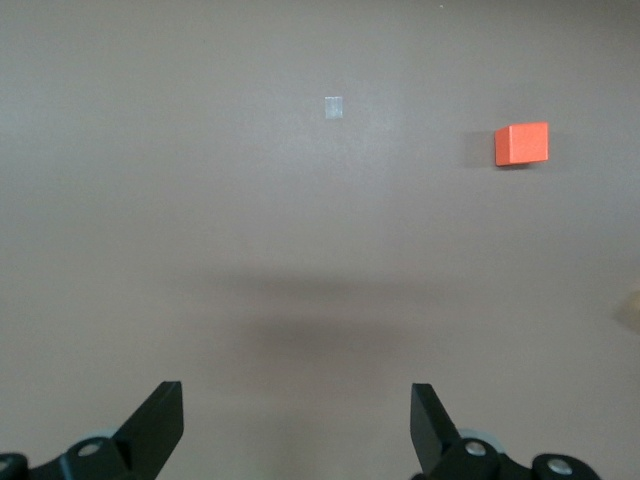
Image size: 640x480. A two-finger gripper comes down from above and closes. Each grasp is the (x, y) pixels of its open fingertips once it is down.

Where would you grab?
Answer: [[485, 136], [549, 139]]

